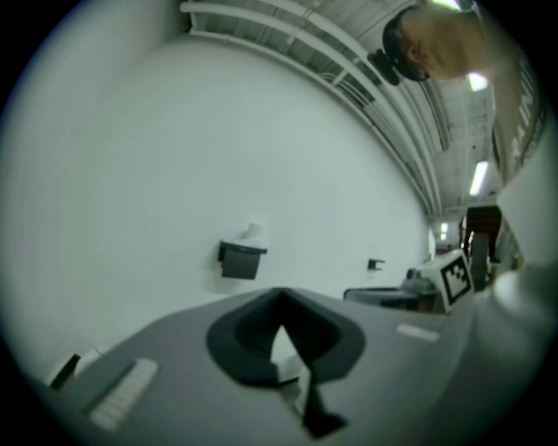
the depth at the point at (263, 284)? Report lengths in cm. Somewhere near 57.9 cm.
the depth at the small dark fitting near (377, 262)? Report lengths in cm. Somewhere near 98.9 cm.
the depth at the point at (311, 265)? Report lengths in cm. Somewhere near 69.8 cm.
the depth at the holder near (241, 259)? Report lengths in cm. Somewhere near 44.8 cm.
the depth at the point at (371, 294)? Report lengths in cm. Somewhere near 12.6 cm.
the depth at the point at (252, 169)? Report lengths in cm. Somewhere near 57.5 cm.
